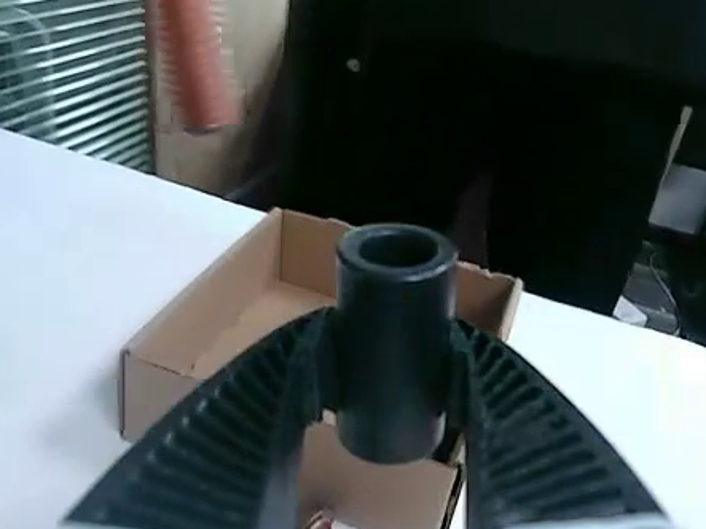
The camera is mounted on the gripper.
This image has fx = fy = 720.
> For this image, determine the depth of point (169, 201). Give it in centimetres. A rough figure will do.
54 cm.
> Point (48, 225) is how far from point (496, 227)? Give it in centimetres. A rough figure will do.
57 cm.
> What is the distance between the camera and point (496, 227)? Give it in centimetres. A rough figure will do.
92 cm.
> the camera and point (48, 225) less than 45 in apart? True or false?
True.
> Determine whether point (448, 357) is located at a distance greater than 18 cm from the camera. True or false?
False.
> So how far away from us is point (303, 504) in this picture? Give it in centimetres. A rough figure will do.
32 cm.
